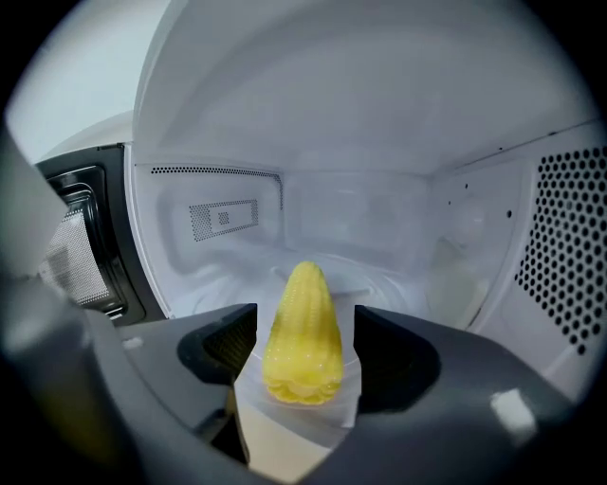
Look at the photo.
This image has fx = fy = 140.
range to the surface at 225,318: 61mm.
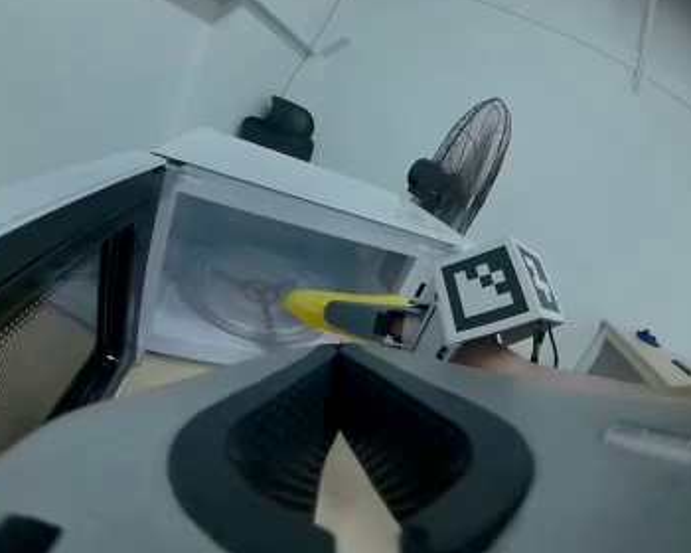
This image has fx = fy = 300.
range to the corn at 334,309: 294mm.
